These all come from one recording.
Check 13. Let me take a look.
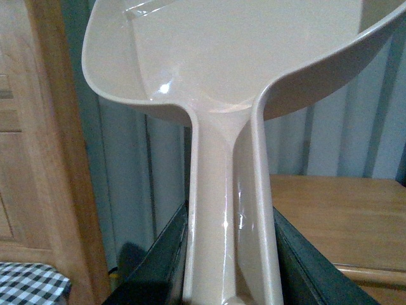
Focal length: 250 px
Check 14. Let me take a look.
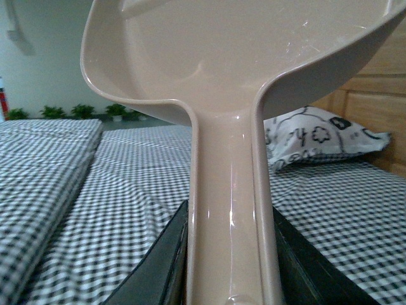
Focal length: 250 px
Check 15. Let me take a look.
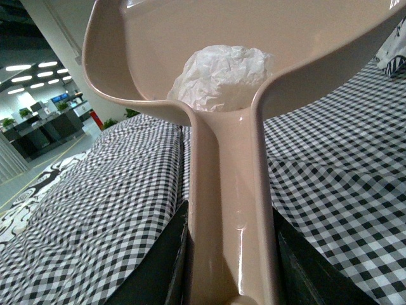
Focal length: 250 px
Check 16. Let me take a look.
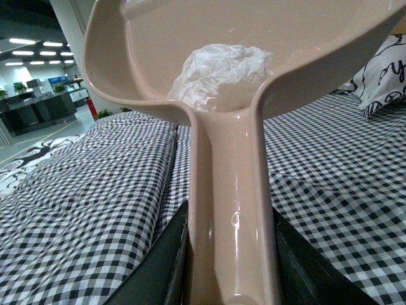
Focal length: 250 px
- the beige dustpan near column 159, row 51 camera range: 8.6 inches
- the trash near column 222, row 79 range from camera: 5.8 inches
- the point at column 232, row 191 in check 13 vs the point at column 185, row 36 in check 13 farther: The point at column 185, row 36 in check 13
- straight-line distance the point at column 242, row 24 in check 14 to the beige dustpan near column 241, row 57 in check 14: 1.0 inches
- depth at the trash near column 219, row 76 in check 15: 5.9 inches
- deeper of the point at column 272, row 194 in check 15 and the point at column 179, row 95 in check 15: The point at column 272, row 194 in check 15
